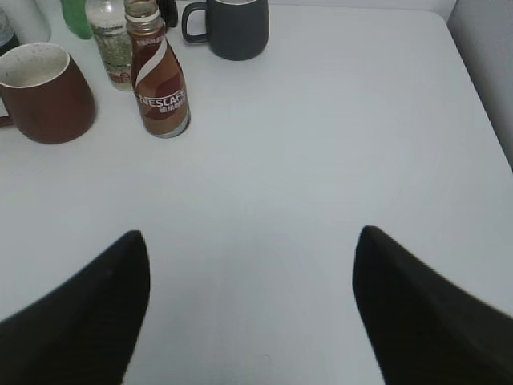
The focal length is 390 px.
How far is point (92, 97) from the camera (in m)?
0.47
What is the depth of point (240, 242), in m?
0.38
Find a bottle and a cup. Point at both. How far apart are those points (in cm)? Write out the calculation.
Bottle: at (157, 75), depth ≈ 39.2 cm
Cup: at (45, 91), depth ≈ 39.6 cm
Gap across the image ≈ 11.3 cm
Depth gap = 39.6 - 39.2 = 0.4 cm
Straight-line distance = √(gap across the image² + depth gap²) = √(11.3² + 0.4²) = 11.3 cm
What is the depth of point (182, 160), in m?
0.44
